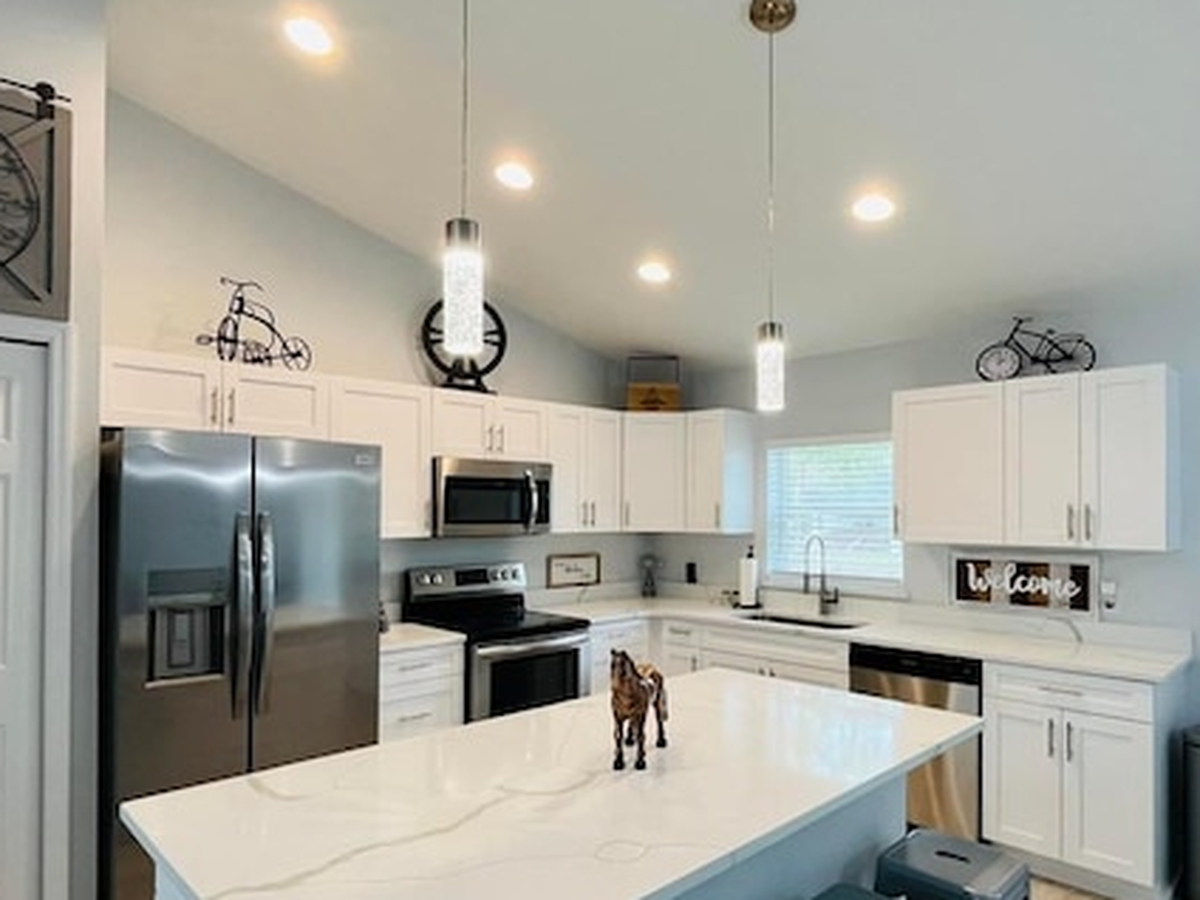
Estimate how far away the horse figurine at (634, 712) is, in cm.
184.3
